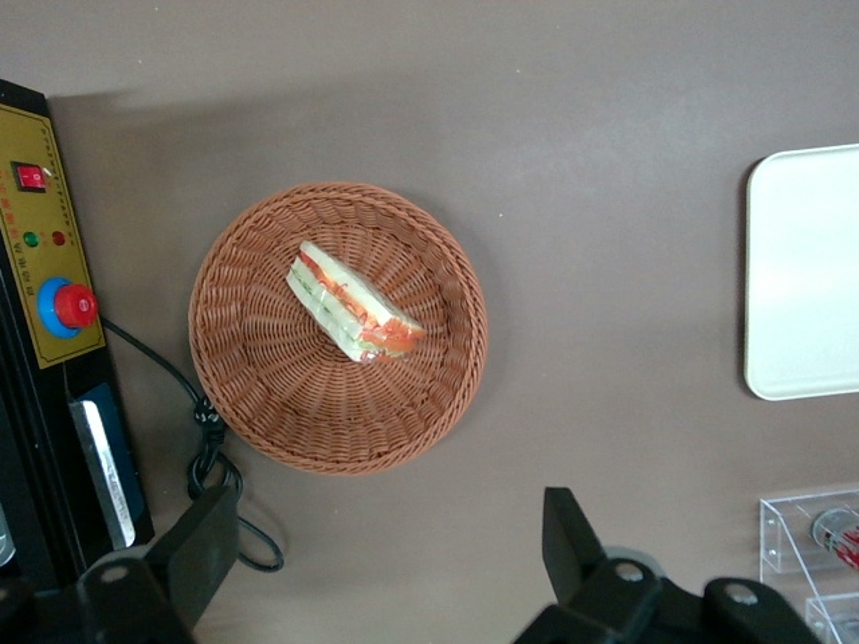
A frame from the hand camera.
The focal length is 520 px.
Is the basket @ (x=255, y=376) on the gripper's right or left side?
left
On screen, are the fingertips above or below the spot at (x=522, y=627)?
above
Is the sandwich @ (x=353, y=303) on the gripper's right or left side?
left
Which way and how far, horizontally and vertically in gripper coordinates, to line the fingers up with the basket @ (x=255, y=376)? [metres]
left by 0.177 and down by 0.064
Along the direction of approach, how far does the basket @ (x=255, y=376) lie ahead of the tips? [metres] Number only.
0.392
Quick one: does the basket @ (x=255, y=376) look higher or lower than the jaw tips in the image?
higher
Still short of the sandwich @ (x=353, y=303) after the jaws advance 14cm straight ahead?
yes
